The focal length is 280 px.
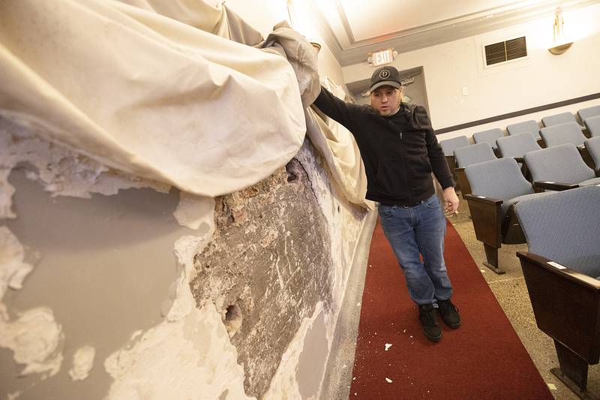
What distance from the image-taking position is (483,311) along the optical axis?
6.38 feet

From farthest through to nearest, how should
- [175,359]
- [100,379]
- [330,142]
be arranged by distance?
1. [330,142]
2. [175,359]
3. [100,379]

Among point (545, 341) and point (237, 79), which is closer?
point (237, 79)

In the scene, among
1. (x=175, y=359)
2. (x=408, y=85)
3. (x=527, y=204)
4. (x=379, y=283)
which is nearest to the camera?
(x=175, y=359)

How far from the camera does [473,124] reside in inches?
237

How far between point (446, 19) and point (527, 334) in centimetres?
563

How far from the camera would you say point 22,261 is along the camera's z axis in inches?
17.2

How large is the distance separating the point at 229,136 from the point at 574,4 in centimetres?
793

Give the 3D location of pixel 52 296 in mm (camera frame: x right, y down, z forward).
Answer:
(-409, 158, 468)

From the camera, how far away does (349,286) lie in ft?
7.82

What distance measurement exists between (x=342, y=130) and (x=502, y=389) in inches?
83.0

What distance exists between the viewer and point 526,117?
19.2ft

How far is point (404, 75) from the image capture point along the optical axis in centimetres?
649

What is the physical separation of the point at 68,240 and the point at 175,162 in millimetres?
230

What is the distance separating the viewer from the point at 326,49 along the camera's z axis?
14.4 feet

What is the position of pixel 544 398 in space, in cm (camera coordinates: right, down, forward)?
(111, 90, 129)

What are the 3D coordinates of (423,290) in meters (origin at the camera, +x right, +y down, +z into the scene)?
(0.80, 0.58, 1.84)

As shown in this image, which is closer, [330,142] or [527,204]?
[527,204]

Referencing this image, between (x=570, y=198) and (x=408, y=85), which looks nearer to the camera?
(x=570, y=198)

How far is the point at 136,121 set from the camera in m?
0.53

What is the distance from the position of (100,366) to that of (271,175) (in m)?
0.90

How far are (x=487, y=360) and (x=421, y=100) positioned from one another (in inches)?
251

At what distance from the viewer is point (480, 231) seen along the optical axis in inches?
96.7
